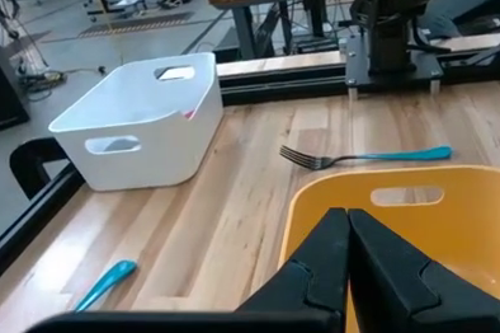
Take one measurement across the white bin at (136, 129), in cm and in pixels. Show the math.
Physical size ~ 18.7 cm
Edges: (54, 136), (220, 114)
Size in the image = sqrt((220 - 54)**2 + (136 - 114)**2) = 167 px
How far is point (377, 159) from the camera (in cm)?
42.6
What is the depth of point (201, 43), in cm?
371.6
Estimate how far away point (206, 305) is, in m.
0.300
